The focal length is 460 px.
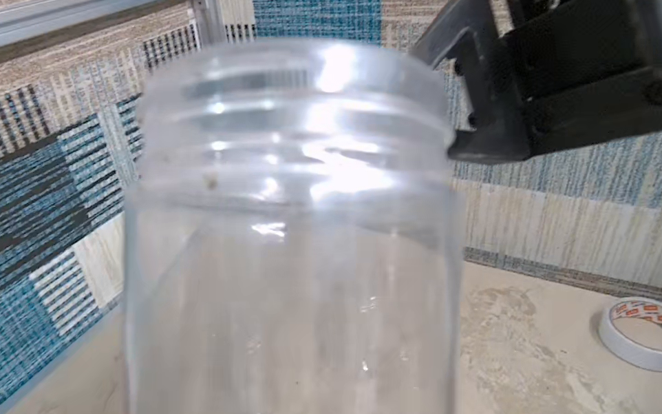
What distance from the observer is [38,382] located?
1.708ft

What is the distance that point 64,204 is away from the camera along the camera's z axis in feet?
2.010

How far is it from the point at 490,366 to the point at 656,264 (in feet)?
0.959

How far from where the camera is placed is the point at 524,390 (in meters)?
0.505

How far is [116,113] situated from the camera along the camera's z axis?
66.9 cm

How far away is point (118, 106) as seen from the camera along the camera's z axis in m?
0.670

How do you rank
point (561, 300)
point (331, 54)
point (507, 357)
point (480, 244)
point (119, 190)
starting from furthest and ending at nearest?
point (480, 244), point (119, 190), point (561, 300), point (507, 357), point (331, 54)

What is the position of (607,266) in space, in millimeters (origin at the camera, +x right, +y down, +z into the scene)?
(384, 82, 681)

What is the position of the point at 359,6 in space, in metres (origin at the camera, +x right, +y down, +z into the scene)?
(0.037, -0.263, 0.701)

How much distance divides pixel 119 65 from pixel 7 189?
0.227 m

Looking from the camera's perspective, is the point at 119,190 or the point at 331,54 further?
the point at 119,190

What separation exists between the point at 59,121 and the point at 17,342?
281 millimetres

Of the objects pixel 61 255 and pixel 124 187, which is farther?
pixel 124 187

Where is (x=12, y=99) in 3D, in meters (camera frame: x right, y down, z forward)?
(-0.380, -0.119, 0.537)

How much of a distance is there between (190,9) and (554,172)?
597 millimetres

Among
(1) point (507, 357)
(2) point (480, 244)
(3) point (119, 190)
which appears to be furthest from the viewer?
(2) point (480, 244)

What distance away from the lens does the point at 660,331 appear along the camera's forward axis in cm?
56.7

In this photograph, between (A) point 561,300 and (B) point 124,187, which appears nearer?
(A) point 561,300

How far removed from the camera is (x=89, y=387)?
20.12 inches

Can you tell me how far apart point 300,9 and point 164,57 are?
0.729 feet

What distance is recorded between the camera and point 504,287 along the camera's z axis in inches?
24.67

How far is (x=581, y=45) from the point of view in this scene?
185 mm

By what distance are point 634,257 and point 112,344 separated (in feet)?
2.308
